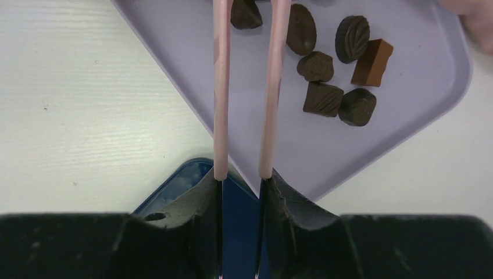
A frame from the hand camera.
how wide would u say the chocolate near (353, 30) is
About 2.5 centimeters
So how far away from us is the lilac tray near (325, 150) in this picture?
About 23.1 centimeters
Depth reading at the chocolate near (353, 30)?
About 19.2 centimeters
